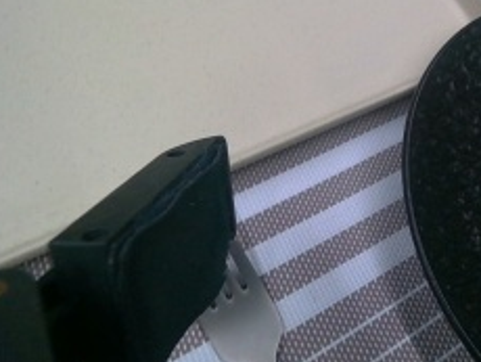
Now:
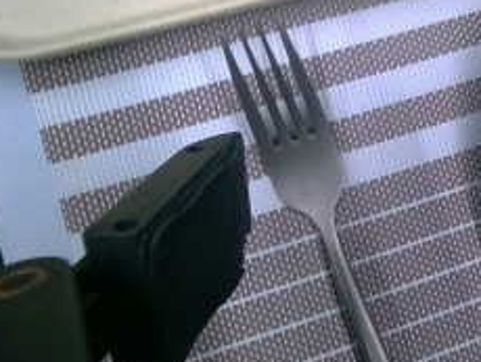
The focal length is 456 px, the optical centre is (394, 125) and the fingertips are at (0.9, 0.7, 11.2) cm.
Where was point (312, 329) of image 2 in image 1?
out of view
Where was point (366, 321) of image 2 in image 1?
out of view
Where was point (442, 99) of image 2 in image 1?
[355, 233]
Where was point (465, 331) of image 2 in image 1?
out of view
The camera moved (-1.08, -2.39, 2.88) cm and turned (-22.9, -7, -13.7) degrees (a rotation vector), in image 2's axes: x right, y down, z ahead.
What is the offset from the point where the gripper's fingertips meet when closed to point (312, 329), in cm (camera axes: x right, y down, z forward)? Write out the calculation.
Same point in image 1: out of view, so can't triangulate
Depth by eye ≈ 14.9 cm
Right of the camera = (x − centre x) × depth ÷ focal length = (312 − 394) × 14.9 ÷ 456 = -2.7 cm
Down from the camera = (y − centre y) × depth ÷ focal length = (329 − 125) × 14.9 ÷ 456 = 6.7 cm
From the fingertips = (right, down, depth) − fingertips = (-2.7, 6.7, 14.9) − (0.9, 0.7, 11.2) = (-3.6, 6.0, 3.7) cm
Between the fingers? no
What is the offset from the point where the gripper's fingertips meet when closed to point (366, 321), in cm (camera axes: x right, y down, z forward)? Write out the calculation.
Same point in image 1: out of view, so can't triangulate
Depth by eye ≈ 14.8 cm
Right of the camera = (x − centre x) × depth ÷ focal length = (366 − 394) × 14.8 ÷ 456 = -0.9 cm
Down from the camera = (y − centre y) × depth ÷ focal length = (321 − 125) × 14.8 ÷ 456 = 6.4 cm
From the fingertips = (right, down, depth) − fingertips = (-0.9, 6.4, 14.8) − (0.9, 0.7, 11.2) = (-1.8, 5.7, 3.6) cm
Between the fingers? no
